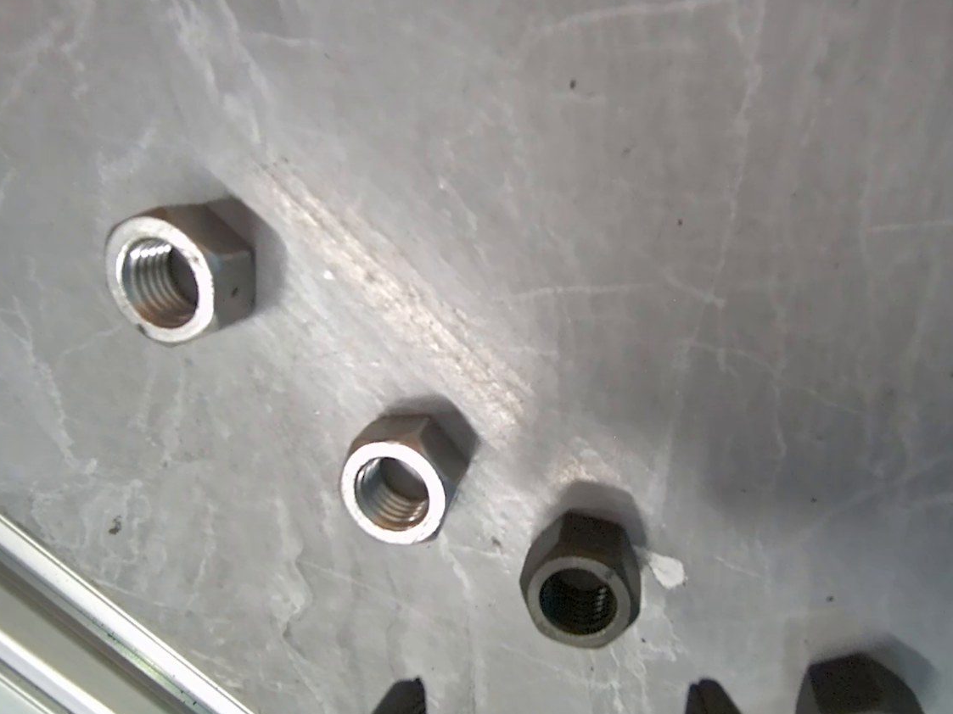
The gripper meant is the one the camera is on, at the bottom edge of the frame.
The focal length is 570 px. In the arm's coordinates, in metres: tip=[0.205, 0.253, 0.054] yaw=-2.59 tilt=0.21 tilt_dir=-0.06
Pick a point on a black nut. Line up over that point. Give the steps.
Black nut: pixel (581, 571)
Spot straight below the gripper: (574, 578)
Gap right in the picture ≈ 0.002 m
Gap up in the picture ≈ 0.001 m
Picture right, in the arm's axes = (cos(yaw), sin(yaw)) = (cos(-2.59), sin(-2.59)) = (-0.852, -0.524)
Picture up, in the arm's axes = (-sin(yaw), cos(yaw)) = (0.524, -0.852)
Move = gap right × picture right + gap up × picture up = 0.002 × (-0.852, -0.524) + 0.001 × (0.524, -0.852) = (-0.001, -0.002) m
Target = tip + move = (0.205, 0.253) + (-0.001, -0.002) = (0.204, 0.251) m
Distance to move = √((-0.001)² + (-0.002)²) = 0.002 m
Lined up to begin with (within 0.02 m)? 0.002 < 0.02, so yes
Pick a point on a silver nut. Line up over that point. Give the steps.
Silver nut: pixel (406, 461)
Spot straight below the gripper: (574, 578)
Gap right in the picture ≈ -0.039 m
Gap up in the picture ≈ 0.021 m
Picture right, in the arm's axes = (cos(yaw), sin(yaw)) = (cos(-2.59), sin(-2.59)) = (-0.852, -0.524)
Picture up, in the arm's axes = (-sin(yaw), cos(yaw)) = (0.524, -0.852)
Move = gap right × picture right + gap up × picture up = -0.039 × (-0.852, -0.524) + 0.021 × (0.524, -0.852) = (0.044, 0.003) m
Target = tip + move = (0.205, 0.253) + (0.044, 0.003) = (0.249, 0.256) m
Distance to move = √(0.044² + 0.003²) = 0.044 m
Lined up to begin with (within 0.02 m)? 0.044 ≥ 0.02, so no
